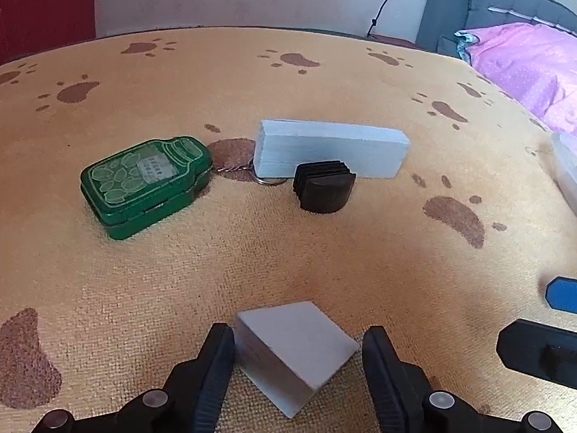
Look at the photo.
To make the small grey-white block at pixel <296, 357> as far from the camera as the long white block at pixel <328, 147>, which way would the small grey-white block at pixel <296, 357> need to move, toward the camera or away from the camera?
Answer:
Away from the camera
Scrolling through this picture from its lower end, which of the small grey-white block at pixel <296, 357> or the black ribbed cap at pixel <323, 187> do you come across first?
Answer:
The small grey-white block
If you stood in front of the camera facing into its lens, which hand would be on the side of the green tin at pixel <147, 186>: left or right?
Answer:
Right
